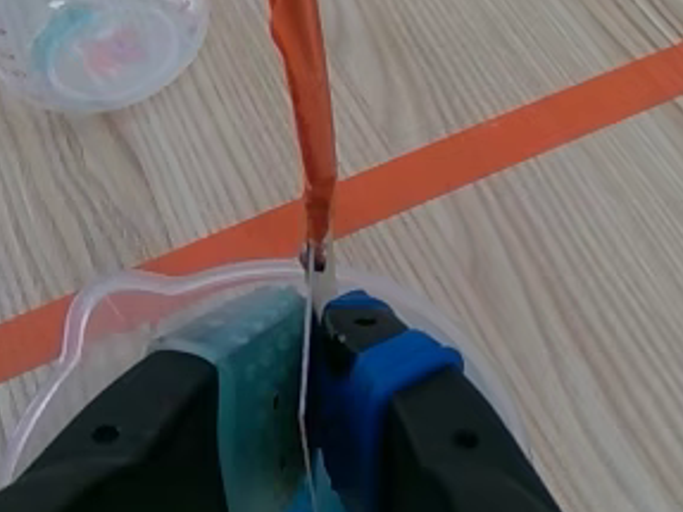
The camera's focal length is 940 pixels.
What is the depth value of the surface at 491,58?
31.8 cm
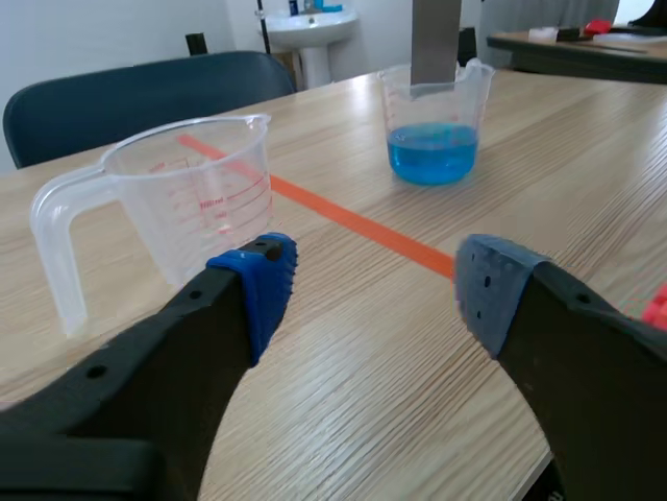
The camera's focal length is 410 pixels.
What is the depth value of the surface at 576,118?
47.7 cm
